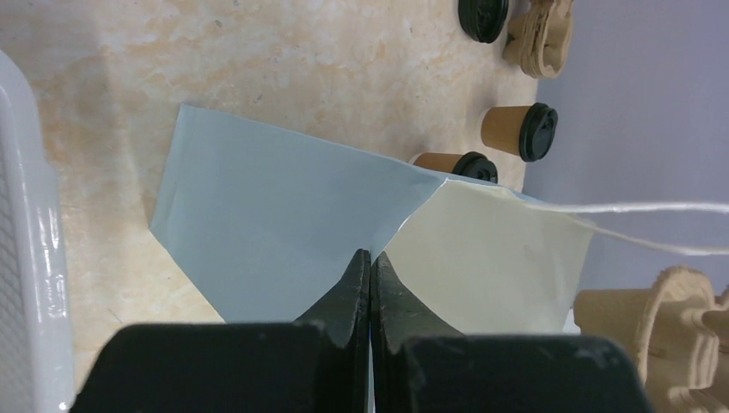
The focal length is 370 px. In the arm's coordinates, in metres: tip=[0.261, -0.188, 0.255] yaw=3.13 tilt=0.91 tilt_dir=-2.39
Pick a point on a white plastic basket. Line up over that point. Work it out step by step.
White plastic basket: at (36, 344)
Going straight down, the gripper lands at: (179, 168)
Offset right in the picture ≈ -0.110 m
Offset up in the picture ≈ -0.066 m
Picture right, in the arm's axes = (cos(yaw), sin(yaw)) = (cos(3.13), sin(3.13)) = (-1.000, 0.012)
Picture up, in the arm's axes = (-sin(yaw), cos(yaw)) = (-0.012, -1.000)
Move = offset right × picture right + offset up × picture up = -0.110 × (-1.000, 0.012) + (-0.066) × (-0.012, -1.000) = (0.111, 0.065) m
Target = tip + move = (0.261, -0.188) + (0.111, 0.065) = (0.372, -0.123) m
Distance to move = √(0.111² + 0.065²) = 0.129 m
Lined up already (within 0.02 m)? 0.129 ≥ 0.02, so no
